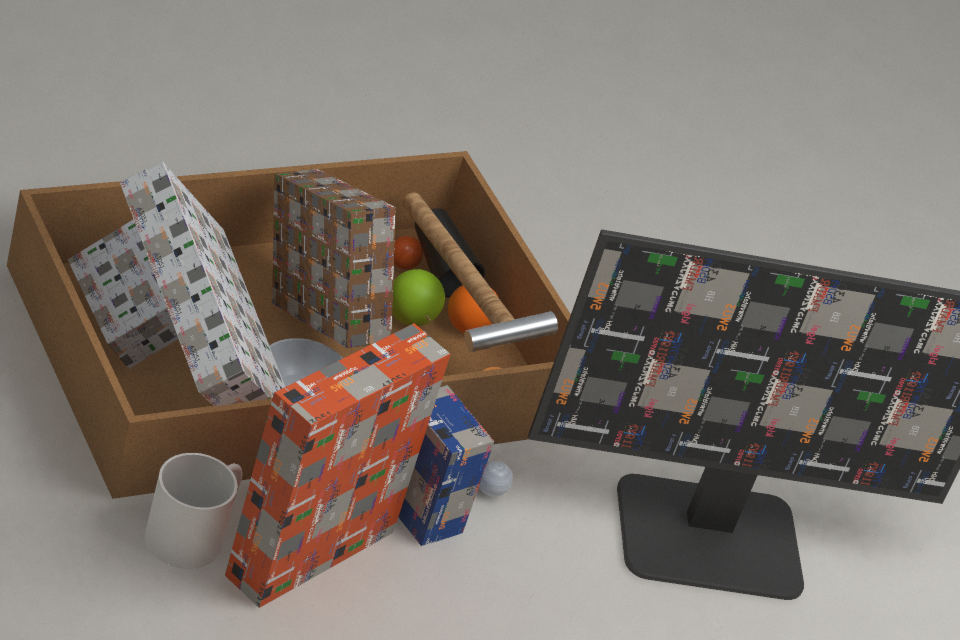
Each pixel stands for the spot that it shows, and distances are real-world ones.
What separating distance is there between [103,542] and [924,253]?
4.409 feet

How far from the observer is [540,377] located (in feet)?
10.770

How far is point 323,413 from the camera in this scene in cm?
287.9

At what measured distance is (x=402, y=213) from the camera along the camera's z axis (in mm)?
3576

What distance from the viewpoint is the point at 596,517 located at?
10.770 feet

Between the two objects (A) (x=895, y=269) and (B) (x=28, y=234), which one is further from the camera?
(A) (x=895, y=269)

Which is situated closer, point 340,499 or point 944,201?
point 340,499

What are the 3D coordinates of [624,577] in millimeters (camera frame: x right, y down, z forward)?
(168, 300, 3218)

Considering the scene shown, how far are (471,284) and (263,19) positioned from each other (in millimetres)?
708

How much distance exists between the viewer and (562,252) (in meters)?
3.648

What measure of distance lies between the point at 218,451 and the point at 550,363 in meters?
0.421

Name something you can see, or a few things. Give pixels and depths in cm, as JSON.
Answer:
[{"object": "box", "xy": [333, 257], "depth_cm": 326.3}, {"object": "mug", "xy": [191, 509], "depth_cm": 299.8}]

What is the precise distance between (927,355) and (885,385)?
62 mm

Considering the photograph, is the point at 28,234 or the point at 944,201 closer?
the point at 28,234

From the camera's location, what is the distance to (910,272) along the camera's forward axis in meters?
3.805

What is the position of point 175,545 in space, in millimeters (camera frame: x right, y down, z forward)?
(-334, 248, 3036)

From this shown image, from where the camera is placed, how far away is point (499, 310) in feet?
10.842

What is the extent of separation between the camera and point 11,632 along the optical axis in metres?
2.929
